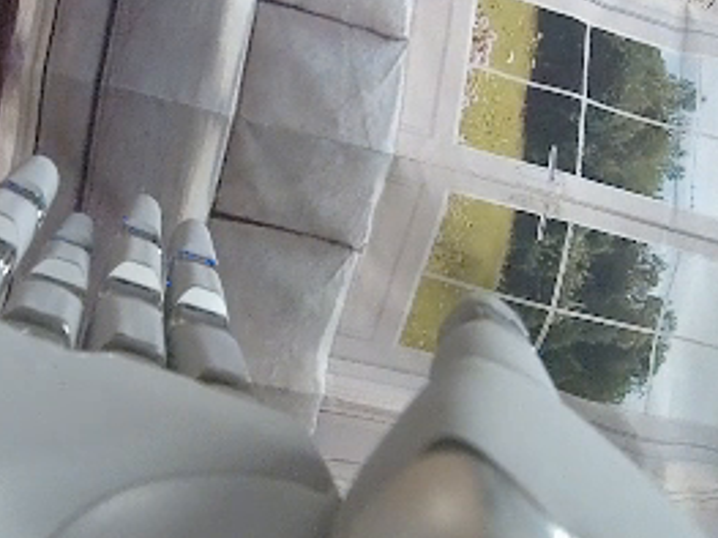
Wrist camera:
1. distance camera the spot at pixel (x=454, y=64)
(A) 33.6cm
(B) 59.4cm
(B) 59.4cm
2. distance camera the spot at pixel (x=143, y=184)
(A) 33.9cm
(B) 21.8cm
(C) 52.5cm
(D) 81.4cm
(C) 52.5cm
3. distance camera the spot at pixel (x=596, y=91)
(A) 131.0cm
(B) 32.6cm
(C) 65.3cm
(C) 65.3cm
4. distance camera the spot at pixel (x=711, y=501)
(A) 77.0cm
(B) 109.9cm
(A) 77.0cm
5. distance camera the spot at pixel (x=402, y=217)
(A) 58.9cm
(B) 28.0cm
(A) 58.9cm
6. distance camera the spot at pixel (x=214, y=157)
(A) 24.7cm
(B) 53.3cm
(C) 248.7cm
(D) 115.2cm
(B) 53.3cm
7. Measure the straight-line distance from the spot at pixel (x=214, y=157) to the spot at pixel (x=596, y=91).
(A) 63.5cm
(B) 38.9cm
(B) 38.9cm
8. What is the distance between the camera and the spot at pixel (x=58, y=88)?
(A) 48.4cm
(B) 99.0cm
(C) 23.6cm
(D) 202.7cm
(A) 48.4cm
